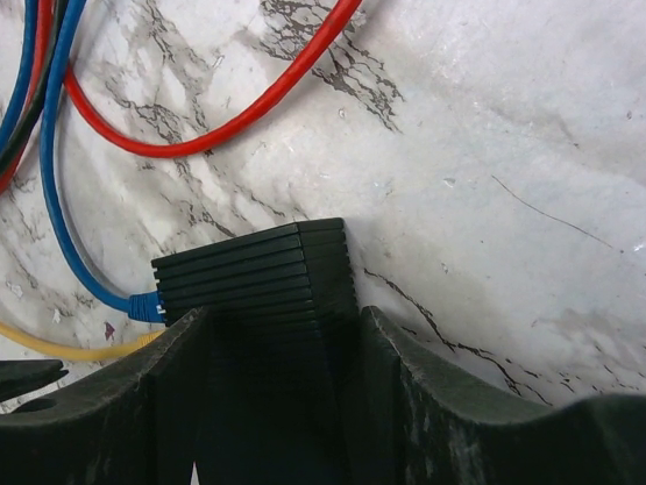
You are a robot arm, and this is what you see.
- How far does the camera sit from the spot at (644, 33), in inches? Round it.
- 4in
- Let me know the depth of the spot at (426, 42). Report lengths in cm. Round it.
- 14cm
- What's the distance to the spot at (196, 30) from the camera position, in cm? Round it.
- 18cm
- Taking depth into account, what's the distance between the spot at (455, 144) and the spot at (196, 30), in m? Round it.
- 0.11m
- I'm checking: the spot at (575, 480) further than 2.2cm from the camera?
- Yes
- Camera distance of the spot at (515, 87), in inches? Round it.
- 5in
